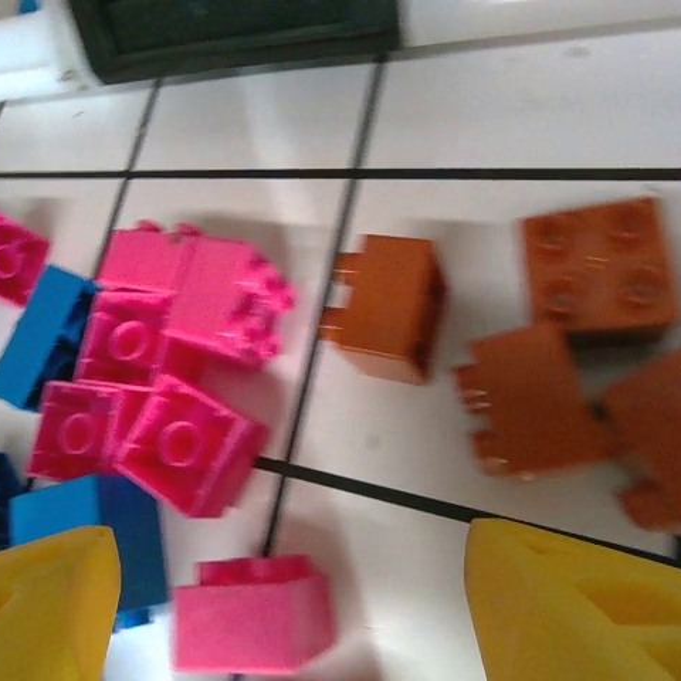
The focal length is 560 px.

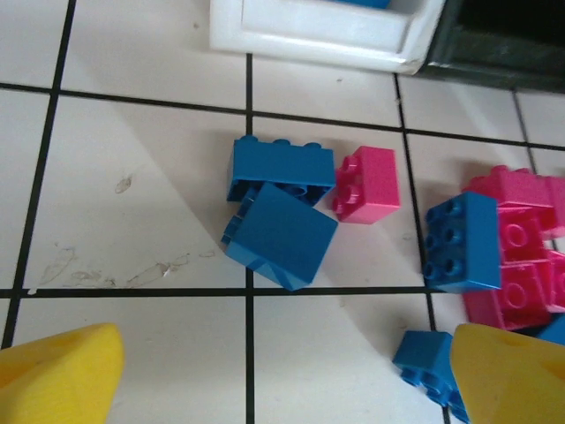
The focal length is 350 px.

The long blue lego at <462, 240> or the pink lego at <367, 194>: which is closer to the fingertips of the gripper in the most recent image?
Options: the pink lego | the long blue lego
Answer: the pink lego
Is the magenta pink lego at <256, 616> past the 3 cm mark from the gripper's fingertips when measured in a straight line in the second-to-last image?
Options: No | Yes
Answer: Yes
